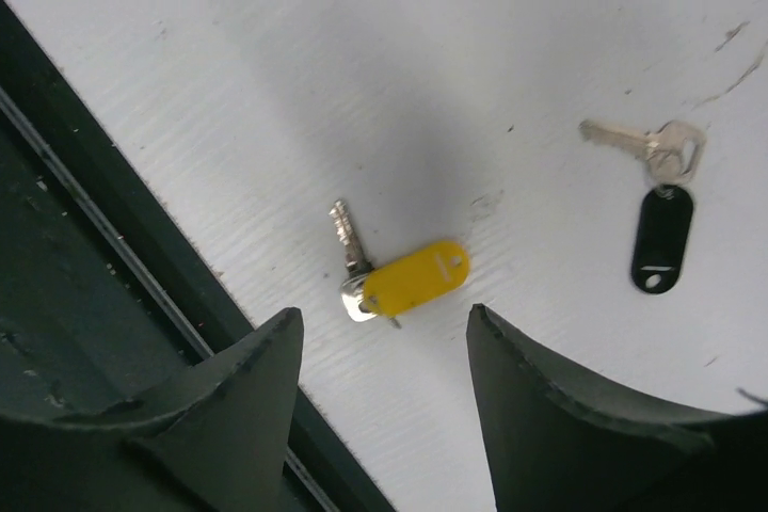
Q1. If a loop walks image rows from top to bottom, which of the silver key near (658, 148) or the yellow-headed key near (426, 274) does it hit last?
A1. The yellow-headed key.

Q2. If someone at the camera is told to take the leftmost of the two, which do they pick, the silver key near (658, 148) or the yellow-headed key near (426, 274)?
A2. The yellow-headed key.

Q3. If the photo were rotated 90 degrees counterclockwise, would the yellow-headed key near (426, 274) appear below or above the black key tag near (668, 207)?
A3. Below.

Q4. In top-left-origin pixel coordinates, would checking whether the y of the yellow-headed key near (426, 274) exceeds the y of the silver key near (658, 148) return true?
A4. Yes.

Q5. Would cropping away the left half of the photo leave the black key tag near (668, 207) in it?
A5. Yes.

